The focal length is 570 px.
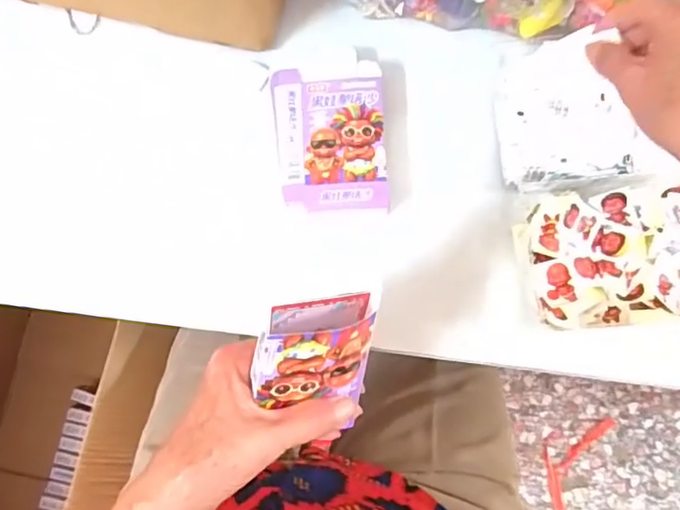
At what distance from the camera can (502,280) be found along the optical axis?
0.451m

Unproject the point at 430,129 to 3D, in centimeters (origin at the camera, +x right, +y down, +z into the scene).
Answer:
(7.7, -10.7, 49.0)

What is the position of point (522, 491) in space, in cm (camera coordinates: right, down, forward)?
(34.4, 44.5, 109.5)

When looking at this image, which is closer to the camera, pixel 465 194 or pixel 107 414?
pixel 465 194

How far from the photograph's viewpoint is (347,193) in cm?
45.0

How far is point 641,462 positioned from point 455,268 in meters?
0.882

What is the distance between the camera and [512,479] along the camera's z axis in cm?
53.4

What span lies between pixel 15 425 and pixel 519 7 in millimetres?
1037

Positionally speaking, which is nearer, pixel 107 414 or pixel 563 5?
pixel 563 5

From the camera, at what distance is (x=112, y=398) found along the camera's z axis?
2.014ft

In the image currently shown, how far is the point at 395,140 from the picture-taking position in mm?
492

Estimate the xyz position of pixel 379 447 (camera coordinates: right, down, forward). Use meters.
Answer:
(0.038, 0.185, 0.556)

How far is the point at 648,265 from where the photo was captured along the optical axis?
0.425m

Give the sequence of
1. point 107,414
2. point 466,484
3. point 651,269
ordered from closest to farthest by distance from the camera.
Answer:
point 651,269
point 466,484
point 107,414

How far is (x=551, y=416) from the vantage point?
1108 millimetres

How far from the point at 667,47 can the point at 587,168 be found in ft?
0.445

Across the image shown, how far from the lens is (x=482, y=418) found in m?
0.550

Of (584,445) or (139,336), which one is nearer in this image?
(139,336)

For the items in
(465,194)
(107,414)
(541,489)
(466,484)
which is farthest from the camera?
(541,489)

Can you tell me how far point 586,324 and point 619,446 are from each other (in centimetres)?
82.5

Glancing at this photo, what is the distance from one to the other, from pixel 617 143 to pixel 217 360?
0.356 m

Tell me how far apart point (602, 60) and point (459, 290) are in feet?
0.630

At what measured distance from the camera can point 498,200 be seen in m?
0.461
